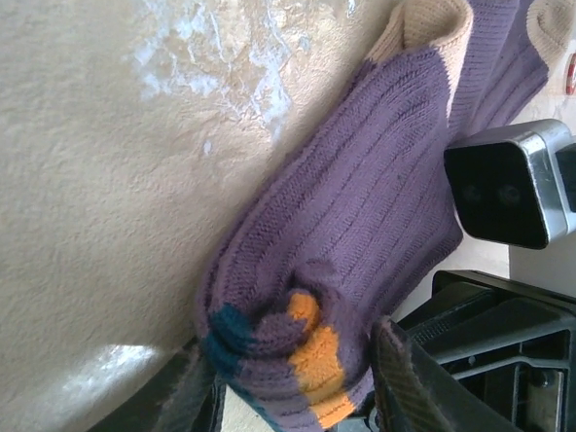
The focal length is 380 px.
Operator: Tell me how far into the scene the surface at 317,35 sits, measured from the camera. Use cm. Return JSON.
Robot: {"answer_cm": 10.2}
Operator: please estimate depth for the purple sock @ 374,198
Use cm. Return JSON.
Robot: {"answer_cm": 12.2}
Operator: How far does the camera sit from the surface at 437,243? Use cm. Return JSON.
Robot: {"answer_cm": 15.5}
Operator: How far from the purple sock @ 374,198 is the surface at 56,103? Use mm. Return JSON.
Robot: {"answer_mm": 90}
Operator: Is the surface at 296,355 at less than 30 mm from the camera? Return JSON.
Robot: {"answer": false}
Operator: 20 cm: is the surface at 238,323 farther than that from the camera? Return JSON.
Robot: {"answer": false}
